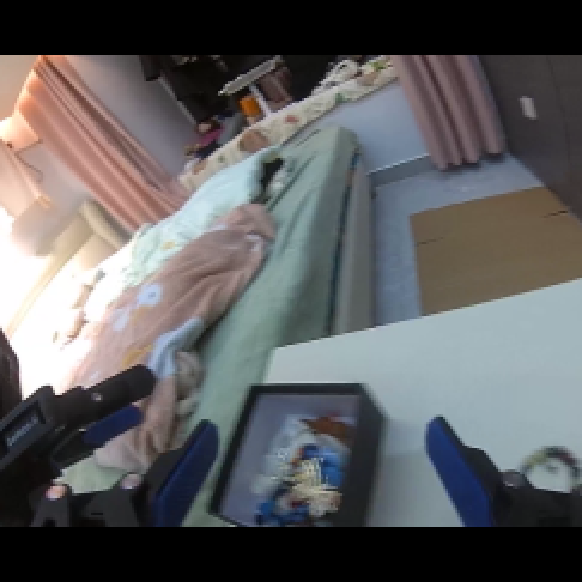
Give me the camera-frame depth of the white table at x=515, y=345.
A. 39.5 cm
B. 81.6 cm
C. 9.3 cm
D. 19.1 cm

D.

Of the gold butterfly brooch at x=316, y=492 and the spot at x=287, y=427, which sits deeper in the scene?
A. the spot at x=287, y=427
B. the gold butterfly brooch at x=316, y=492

A.

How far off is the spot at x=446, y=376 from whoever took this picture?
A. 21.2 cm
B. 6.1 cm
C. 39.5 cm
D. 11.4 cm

A.

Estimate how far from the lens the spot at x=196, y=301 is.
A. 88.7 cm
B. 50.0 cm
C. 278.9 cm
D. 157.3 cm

B.

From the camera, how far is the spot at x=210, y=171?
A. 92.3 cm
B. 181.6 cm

B.

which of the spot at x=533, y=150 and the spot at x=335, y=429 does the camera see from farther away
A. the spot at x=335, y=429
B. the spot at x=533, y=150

B.

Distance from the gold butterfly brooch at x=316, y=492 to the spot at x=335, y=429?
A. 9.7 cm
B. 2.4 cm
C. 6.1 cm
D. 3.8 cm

C.

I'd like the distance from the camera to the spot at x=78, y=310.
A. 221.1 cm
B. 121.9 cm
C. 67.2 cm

B.

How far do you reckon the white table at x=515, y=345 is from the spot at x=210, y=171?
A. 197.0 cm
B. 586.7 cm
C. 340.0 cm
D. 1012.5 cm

A.

